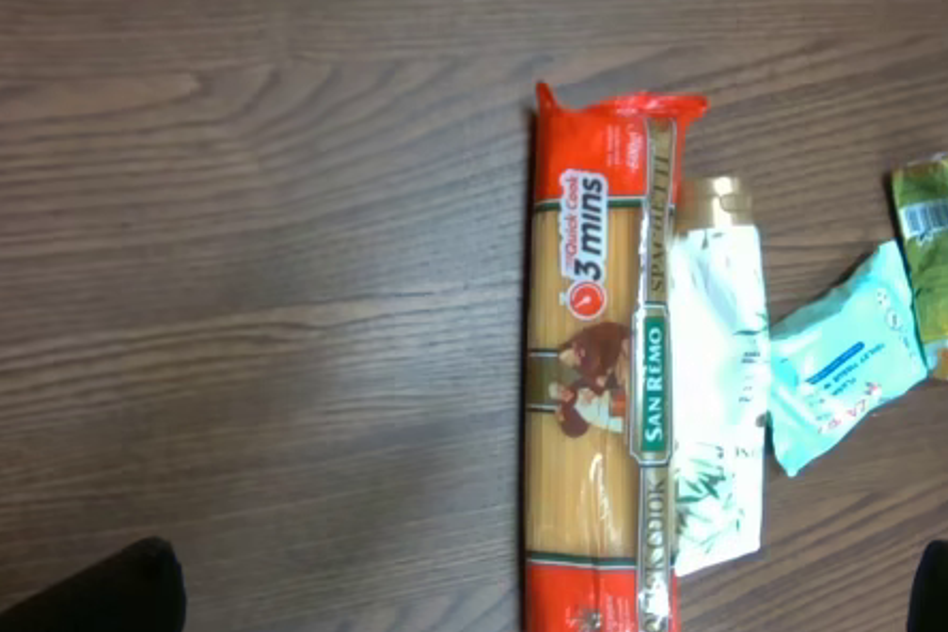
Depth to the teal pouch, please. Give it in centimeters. 39.6 cm
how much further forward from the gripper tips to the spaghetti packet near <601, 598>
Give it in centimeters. 18.0 cm
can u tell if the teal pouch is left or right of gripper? Right
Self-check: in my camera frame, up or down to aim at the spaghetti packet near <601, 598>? Down
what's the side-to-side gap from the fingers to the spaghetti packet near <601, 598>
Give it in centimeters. Right by 3.3 cm
